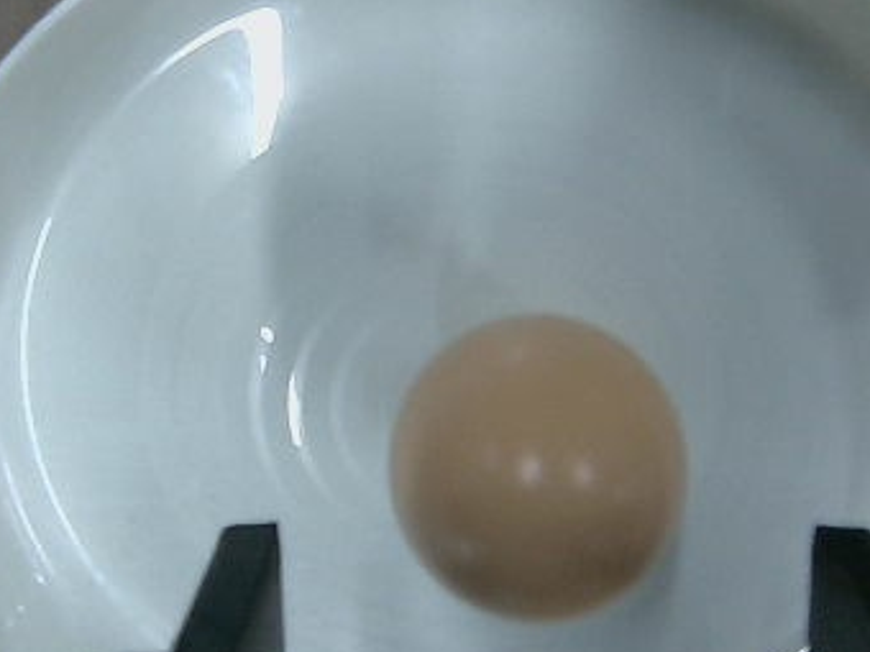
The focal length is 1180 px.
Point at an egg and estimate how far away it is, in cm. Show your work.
Location: (536, 441)
Opposite edges: (390, 466), (687, 466)
Size in pixels = 687 - 390 = 297 px
Physical size ≈ 5.1 cm
Distance = focal length × physical size / size in pixels = 1180 × 5.1 / 297 = 20.3 cm
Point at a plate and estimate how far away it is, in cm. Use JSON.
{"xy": [395, 106], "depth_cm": 18.4}
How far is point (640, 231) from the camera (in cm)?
19.0
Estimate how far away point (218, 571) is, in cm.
13.4
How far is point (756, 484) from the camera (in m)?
0.204
